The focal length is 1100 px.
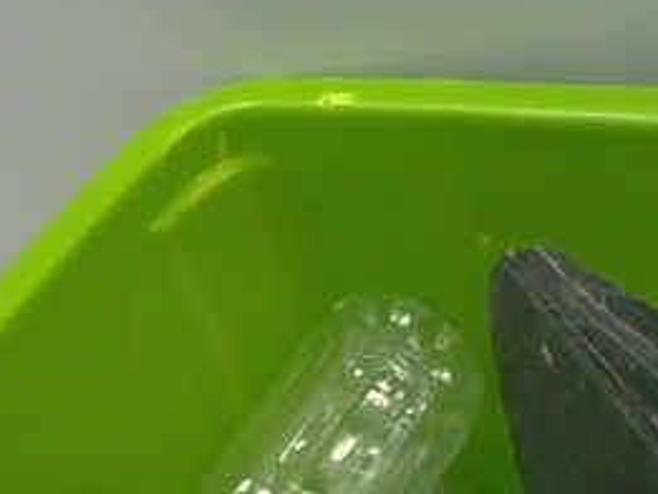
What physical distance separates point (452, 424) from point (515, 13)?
0.143 metres

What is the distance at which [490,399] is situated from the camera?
41.0 centimetres

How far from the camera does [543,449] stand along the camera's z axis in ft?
0.440

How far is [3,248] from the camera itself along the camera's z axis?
0.487 m

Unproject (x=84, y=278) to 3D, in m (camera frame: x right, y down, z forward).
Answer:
(-0.077, 0.010, 0.342)

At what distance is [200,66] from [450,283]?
11.4cm

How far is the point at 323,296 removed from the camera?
41.0 cm

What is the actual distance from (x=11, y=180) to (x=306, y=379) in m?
0.166

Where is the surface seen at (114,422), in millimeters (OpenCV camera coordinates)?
(-69, 56, 354)

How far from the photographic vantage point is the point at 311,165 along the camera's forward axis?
1.221 ft

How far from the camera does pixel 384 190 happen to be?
14.37 inches

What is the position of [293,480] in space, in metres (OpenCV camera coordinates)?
(-0.012, 0.072, 0.353)

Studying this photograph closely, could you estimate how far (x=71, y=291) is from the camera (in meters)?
0.338

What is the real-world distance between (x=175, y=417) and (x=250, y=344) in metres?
0.042

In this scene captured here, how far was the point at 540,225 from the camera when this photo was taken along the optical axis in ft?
1.137

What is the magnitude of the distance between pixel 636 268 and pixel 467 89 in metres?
0.074

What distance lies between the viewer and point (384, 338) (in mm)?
378
